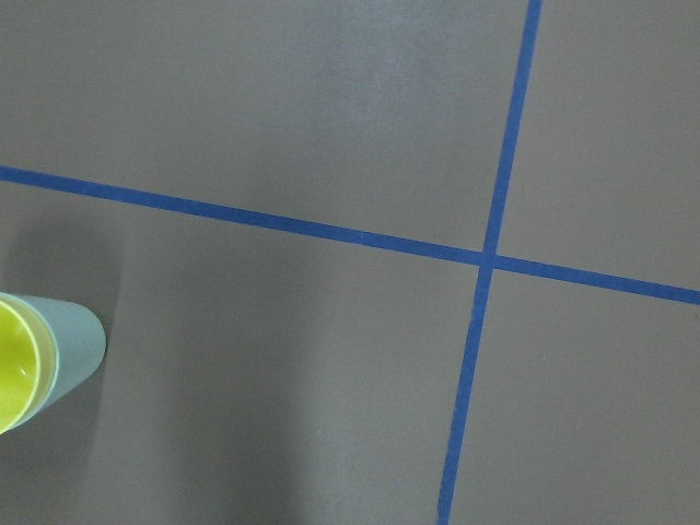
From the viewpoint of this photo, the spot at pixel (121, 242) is 35.9 cm away.
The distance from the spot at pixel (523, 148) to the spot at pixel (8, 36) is 38.1 cm.
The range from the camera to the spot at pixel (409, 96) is 37.0 cm.
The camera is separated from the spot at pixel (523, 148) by 37.3 cm.
